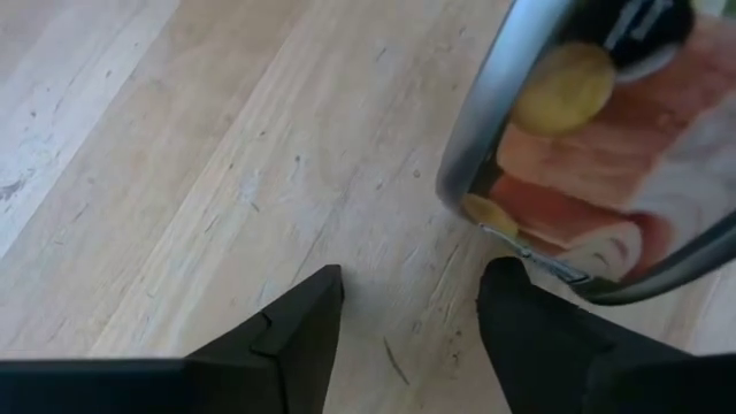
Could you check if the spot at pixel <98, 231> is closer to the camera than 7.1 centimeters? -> no
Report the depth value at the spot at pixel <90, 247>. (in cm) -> 11.5 centimeters
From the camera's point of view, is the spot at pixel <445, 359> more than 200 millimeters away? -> no
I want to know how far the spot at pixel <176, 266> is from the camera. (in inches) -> 4.4 inches
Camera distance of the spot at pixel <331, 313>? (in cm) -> 9.0 centimeters
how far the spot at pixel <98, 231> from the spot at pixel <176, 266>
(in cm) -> 3.0 centimeters
